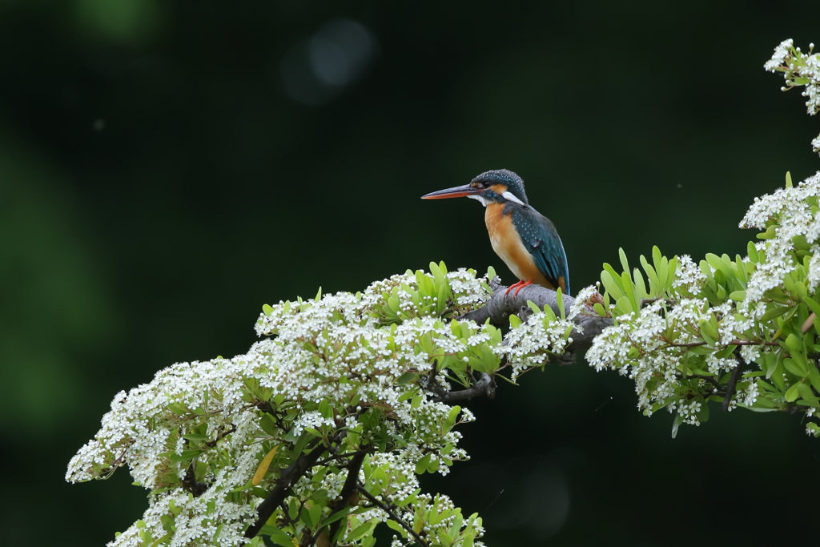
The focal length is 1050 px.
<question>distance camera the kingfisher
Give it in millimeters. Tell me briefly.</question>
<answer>625 millimetres or so.</answer>
